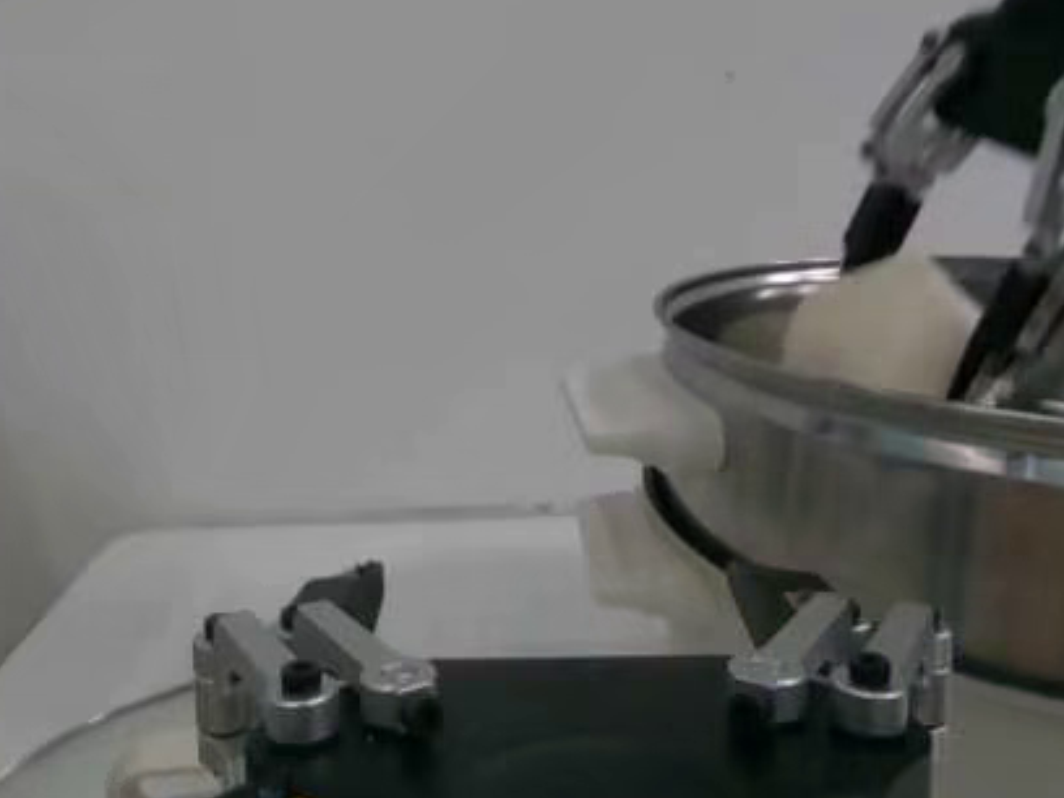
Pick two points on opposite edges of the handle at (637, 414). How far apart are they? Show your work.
Actual size ≈ 5.0 cm
Endpoints: (575, 414), (718, 414)
Size in pixels = 718 - 575 = 143 px
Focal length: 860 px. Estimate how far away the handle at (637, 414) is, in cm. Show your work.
Depth = focal length · actual size / size in pixels = 860 · 5.0 / 143 = 30.1 cm
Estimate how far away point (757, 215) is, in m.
0.624
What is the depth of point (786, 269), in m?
0.437
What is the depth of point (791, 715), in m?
0.156
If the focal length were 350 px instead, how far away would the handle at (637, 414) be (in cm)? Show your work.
Depth = focal length · actual size / size in pixels = 350 · 5.0 / 143 = 12.2 cm
